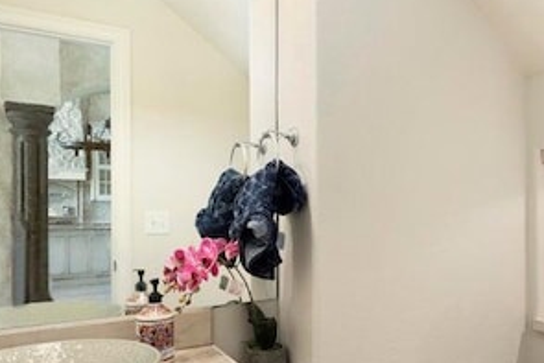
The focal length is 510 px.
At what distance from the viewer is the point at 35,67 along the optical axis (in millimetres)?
1498

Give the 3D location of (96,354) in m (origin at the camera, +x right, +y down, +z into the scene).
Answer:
(-0.39, 0.40, 1.26)

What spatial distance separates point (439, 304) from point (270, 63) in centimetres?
90

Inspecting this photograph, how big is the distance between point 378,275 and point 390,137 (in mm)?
392

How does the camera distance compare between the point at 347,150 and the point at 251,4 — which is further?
the point at 251,4

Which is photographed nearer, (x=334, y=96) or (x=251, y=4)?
(x=334, y=96)

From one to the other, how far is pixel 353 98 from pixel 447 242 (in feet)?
1.73

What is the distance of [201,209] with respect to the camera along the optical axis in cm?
158

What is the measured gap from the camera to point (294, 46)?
1.46m

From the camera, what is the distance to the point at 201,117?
164 centimetres

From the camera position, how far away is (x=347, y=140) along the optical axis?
4.46ft

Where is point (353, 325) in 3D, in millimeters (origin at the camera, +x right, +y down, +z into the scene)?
(226, 389, 1337)

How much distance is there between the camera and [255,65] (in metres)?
1.63

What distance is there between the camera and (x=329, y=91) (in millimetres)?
1345

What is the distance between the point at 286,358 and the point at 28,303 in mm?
679

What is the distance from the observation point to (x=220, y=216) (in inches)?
57.0

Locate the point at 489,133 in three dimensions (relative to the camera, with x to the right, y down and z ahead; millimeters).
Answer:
(721, -158, 1573)

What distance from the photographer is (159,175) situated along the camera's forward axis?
158cm

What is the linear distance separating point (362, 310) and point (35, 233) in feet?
2.88

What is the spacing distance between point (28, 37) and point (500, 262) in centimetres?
151
